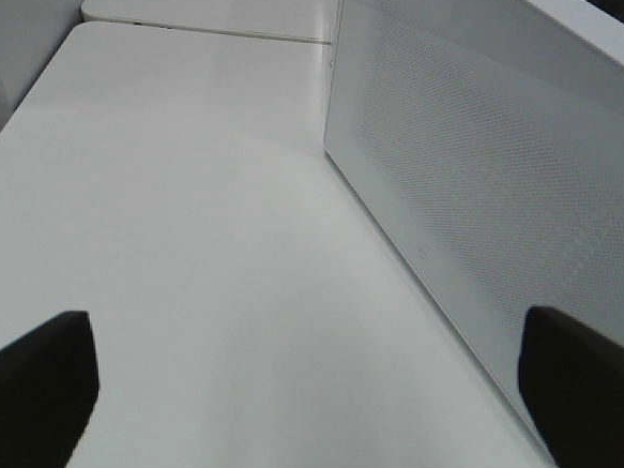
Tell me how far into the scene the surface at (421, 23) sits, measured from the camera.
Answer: 34.3 centimeters.
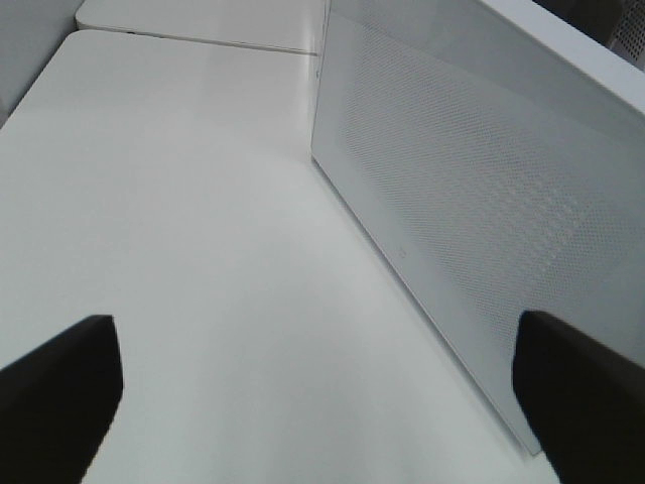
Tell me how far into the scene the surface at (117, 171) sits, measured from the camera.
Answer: 49.3 centimeters.
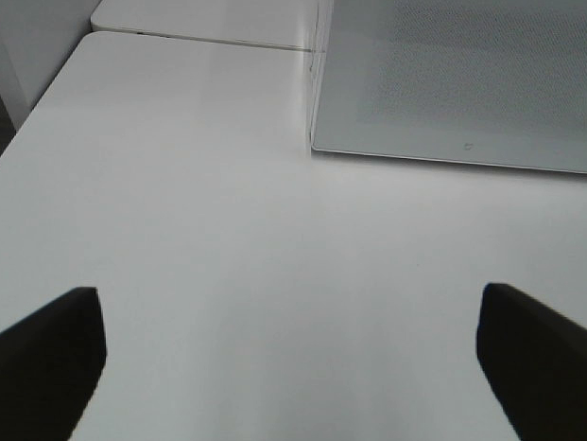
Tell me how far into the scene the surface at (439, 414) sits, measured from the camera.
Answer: 35.9 centimeters.
